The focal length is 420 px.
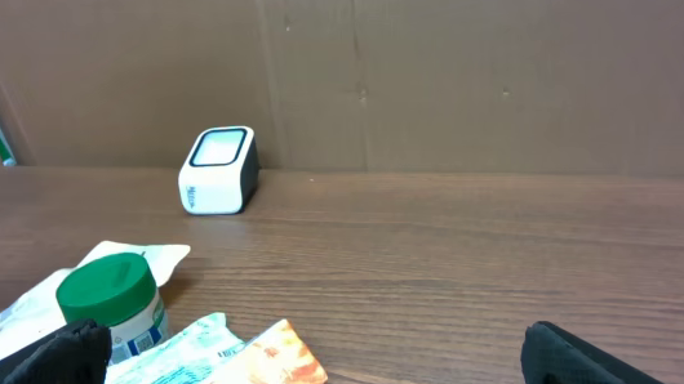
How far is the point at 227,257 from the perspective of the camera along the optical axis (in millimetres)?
474

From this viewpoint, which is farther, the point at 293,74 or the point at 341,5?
the point at 293,74

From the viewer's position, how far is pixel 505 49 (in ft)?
1.726

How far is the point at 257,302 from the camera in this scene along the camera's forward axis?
0.398 m

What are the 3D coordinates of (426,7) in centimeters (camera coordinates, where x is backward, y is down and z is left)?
(-52.9, -23.4, -10.7)

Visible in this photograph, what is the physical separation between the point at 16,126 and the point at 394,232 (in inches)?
34.88

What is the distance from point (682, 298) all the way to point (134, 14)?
786 mm

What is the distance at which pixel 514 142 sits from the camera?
57.4 centimetres

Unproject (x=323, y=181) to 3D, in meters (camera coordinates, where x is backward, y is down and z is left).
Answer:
(-0.640, -0.017, 0.029)

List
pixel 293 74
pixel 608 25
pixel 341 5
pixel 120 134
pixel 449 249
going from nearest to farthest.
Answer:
pixel 449 249
pixel 608 25
pixel 341 5
pixel 293 74
pixel 120 134

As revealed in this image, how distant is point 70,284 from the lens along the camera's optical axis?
308 mm

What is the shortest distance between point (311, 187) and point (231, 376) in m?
0.380

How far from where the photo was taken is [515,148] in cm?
57.7

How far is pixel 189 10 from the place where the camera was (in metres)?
0.630

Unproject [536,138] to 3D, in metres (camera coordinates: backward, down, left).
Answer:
(-0.563, -0.071, -0.257)

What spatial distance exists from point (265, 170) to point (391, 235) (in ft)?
0.987

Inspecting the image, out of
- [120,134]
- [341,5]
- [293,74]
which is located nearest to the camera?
[341,5]

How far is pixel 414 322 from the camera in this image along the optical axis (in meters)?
0.356

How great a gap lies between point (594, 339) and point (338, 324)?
0.197 metres

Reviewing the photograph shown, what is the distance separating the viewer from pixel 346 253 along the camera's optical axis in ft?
1.507

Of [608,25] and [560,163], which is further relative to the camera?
[560,163]

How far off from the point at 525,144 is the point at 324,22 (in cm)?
32.1
